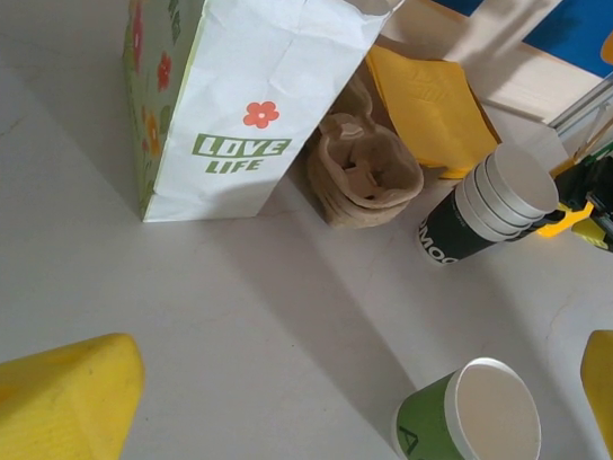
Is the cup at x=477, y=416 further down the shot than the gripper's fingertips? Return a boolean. True
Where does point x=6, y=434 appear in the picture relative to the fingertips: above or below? Below
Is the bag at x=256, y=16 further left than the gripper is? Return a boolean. True
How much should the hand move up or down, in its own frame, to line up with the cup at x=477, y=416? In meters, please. down by 0.247
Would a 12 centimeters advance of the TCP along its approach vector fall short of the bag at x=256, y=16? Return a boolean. True
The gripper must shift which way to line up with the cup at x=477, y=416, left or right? right
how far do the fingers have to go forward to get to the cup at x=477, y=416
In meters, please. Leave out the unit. 0.173
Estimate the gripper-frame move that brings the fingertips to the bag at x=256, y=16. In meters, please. left by 0.057, up by 0.053, forward by 0.194
